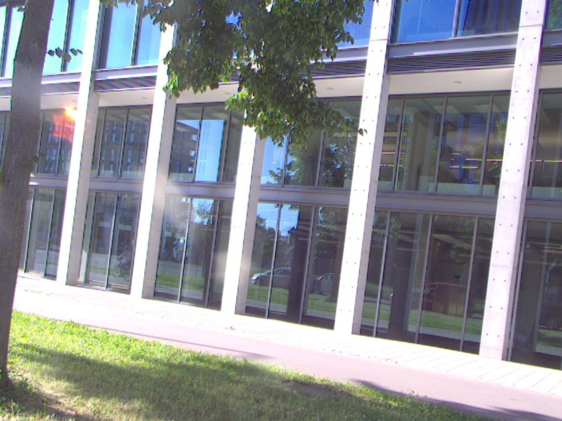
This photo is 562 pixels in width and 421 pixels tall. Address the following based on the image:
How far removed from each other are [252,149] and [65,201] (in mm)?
8022

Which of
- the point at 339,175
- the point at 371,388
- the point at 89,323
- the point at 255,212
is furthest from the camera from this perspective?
the point at 339,175

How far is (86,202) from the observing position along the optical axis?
72.0ft

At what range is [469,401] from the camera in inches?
326

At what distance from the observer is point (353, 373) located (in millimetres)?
9655

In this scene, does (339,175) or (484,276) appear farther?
(339,175)

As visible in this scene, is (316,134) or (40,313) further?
(40,313)

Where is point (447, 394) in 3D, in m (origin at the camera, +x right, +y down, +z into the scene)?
(2.47, 2.63, 8.69)

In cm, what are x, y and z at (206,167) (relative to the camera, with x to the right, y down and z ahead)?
(-259, -142, 2161)

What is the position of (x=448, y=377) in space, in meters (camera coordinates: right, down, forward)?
(2.94, 2.81, 10.29)

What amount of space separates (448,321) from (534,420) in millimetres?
19458

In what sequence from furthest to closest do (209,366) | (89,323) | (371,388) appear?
(89,323), (209,366), (371,388)

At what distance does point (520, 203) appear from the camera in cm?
1332

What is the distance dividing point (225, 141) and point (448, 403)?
16.2 metres

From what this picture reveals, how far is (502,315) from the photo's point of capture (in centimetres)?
1316

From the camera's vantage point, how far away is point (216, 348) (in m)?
10.9

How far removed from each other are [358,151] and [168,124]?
23.4 ft

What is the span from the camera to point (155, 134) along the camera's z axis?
1980 cm

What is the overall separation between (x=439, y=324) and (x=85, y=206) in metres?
15.1

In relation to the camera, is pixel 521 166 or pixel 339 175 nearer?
pixel 521 166

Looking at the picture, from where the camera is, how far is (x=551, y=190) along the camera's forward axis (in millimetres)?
16309

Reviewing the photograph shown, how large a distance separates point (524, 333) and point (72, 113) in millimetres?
19690

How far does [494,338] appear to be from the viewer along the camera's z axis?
1315 cm
